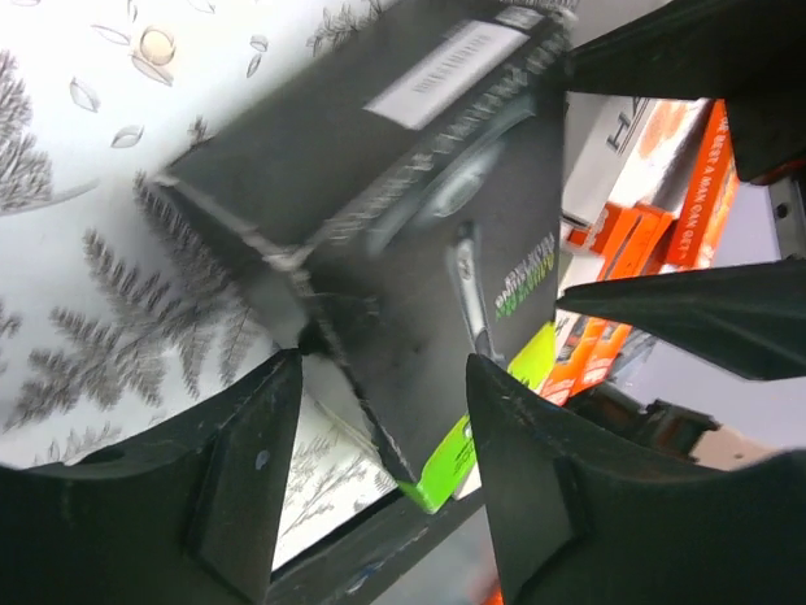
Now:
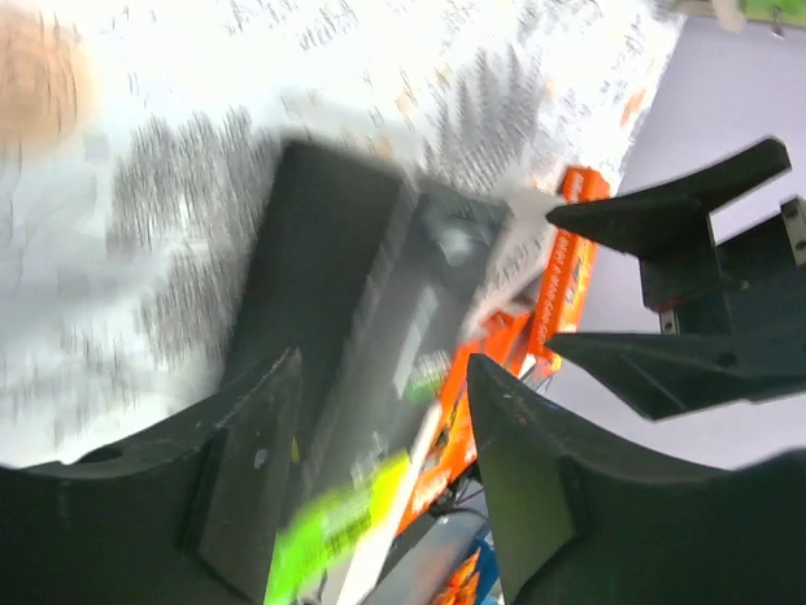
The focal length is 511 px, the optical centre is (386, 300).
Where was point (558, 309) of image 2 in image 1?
[707, 213]
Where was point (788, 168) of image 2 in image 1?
out of view
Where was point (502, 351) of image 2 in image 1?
[643, 249]
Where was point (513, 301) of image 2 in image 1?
[655, 204]
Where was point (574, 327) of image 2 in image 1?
[712, 251]
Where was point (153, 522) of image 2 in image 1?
on the gripper
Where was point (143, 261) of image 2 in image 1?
out of view
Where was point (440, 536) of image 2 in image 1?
hidden
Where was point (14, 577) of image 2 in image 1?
on the gripper
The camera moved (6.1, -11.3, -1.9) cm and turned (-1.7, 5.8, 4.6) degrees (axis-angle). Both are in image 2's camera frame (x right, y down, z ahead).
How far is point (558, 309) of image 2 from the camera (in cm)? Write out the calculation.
Same point in image 1: (707, 213)
Lens distortion: small
Without the rotation = (707, 213) rotated by (1.7, -5.8, -4.6) degrees = (633, 180)
Shift in y = 180 − 309 = -129 px
Pixels from centre = 180 − 300 = -120 px
Depth = (focal length × move down − pixels from centre × move ahead) ÷ shift = (511 × (-11.3) − (-120) × (-1.9)) ÷ (-129) = (-5774.3 − 228) ÷ (-129) = -6002.3 ÷ (-129) = 46.5 cm
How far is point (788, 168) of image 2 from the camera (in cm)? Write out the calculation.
Same point in image 1: out of view, so can't triangulate
Estimated depth ≈ 25.9 cm
